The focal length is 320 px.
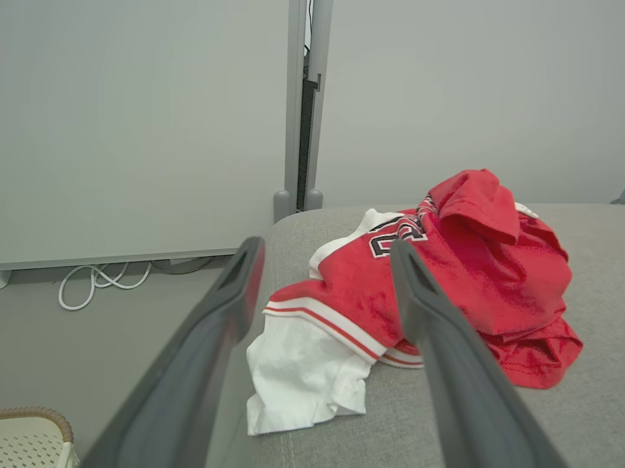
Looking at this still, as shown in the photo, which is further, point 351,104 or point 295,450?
point 351,104

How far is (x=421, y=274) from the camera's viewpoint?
0.294 ft

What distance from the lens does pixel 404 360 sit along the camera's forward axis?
245 mm

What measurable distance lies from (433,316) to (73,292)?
0.910 meters

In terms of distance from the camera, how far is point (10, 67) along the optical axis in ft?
1.706

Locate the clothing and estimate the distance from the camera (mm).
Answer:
[488, 290], 242 mm

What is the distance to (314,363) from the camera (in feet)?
0.779

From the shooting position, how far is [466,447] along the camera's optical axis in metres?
0.056

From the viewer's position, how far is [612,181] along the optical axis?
901mm

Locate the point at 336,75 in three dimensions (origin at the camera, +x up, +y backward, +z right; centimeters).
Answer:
(31.4, -62.0, 4.6)

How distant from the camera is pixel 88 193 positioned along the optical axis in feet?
2.183

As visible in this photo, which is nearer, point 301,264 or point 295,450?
point 295,450

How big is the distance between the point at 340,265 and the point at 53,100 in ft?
2.032

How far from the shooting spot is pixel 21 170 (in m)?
0.615

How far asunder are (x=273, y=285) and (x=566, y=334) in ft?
0.908

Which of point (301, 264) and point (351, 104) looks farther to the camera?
point (351, 104)

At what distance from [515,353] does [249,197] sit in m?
0.615

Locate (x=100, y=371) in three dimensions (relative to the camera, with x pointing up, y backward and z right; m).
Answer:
(-0.259, -0.606, -0.398)
